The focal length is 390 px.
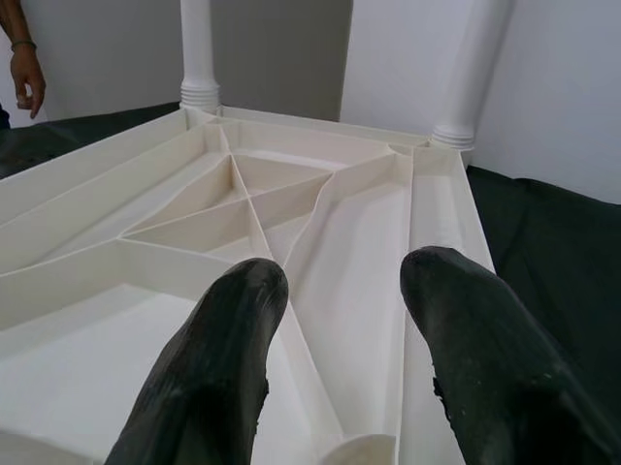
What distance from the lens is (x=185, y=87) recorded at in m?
0.474

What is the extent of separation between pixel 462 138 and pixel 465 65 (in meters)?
0.080

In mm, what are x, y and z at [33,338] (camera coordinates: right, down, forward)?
(-134, 54, 189)

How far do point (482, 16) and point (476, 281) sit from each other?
0.442 m

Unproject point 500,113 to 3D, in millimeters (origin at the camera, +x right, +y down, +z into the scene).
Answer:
(215, -129, 440)

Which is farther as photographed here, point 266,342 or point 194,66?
point 194,66

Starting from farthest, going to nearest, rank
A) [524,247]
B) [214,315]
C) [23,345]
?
[524,247], [23,345], [214,315]

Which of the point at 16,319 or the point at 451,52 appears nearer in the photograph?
the point at 16,319

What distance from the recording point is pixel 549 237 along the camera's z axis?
0.395 m

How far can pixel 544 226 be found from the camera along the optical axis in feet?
1.356

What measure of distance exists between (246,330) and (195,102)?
17.93 inches

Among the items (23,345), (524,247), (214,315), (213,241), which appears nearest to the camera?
(214,315)

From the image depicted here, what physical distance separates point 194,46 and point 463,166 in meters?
0.344

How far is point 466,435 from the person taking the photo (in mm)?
67

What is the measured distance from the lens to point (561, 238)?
0.395m

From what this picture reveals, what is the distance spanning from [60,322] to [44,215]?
0.081m

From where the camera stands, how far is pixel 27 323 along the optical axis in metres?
0.195

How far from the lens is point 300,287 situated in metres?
0.233

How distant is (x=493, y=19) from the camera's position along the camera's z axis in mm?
413

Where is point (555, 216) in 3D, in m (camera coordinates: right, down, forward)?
(0.271, -0.013, 0.430)

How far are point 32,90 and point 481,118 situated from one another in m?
0.999

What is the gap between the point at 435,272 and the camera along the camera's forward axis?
3.33 inches

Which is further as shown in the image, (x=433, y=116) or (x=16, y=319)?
(x=433, y=116)
